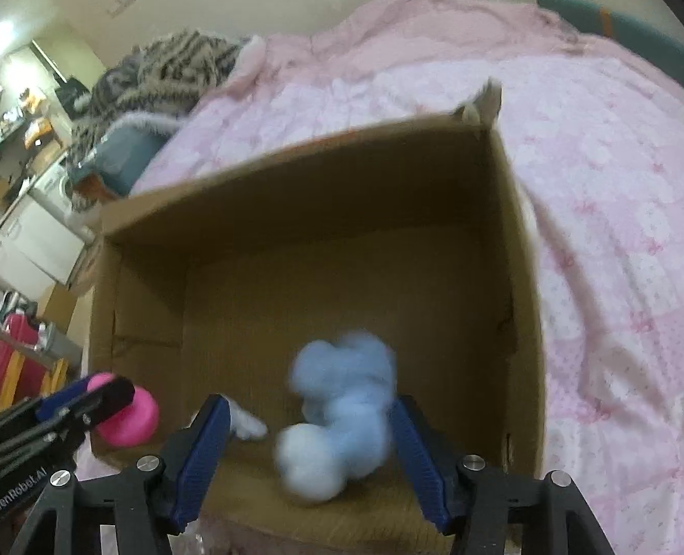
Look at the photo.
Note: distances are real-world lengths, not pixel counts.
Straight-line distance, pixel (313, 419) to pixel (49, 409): 6.7 inches.
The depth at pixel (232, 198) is 7.2 inches.
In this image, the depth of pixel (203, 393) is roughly 9.9 inches.
